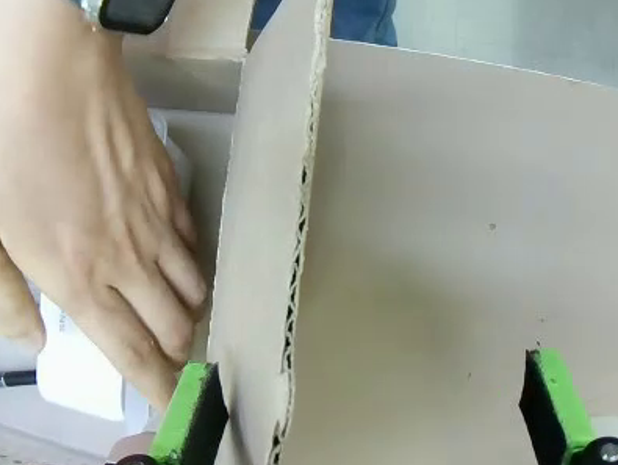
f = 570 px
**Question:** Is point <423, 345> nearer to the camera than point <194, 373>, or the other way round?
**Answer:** point <194, 373>

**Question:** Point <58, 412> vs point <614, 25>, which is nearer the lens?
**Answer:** point <58, 412>

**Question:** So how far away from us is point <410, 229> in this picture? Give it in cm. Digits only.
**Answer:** 31.2

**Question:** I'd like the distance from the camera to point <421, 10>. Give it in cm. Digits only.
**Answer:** 116.5

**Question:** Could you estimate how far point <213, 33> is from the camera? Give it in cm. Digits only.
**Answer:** 23.1

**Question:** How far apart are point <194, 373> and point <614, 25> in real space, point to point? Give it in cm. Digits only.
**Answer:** 130.2

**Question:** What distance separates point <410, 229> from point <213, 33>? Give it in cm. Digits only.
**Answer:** 15.2

